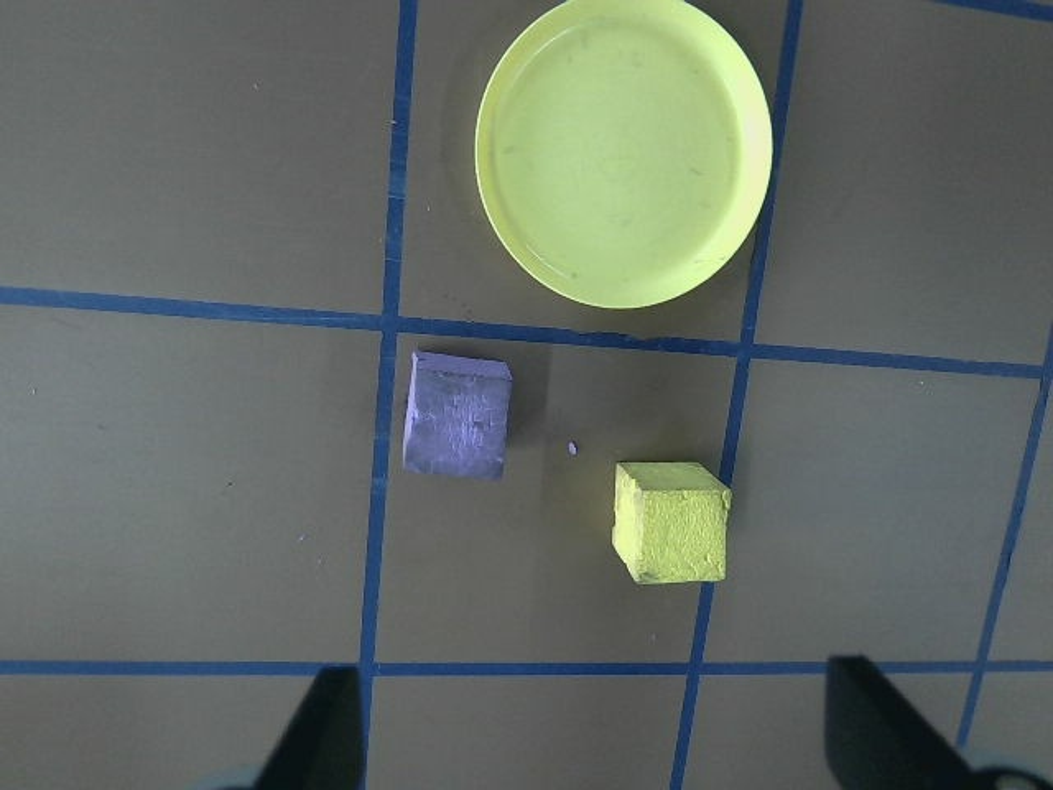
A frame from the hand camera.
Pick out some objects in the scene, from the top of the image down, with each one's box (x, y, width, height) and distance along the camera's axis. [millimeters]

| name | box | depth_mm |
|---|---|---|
| yellow plate | [475, 0, 297, 308] | 475 |
| purple cube | [403, 352, 109, 129] | 437 |
| yellow cube | [612, 462, 120, 122] | 469 |

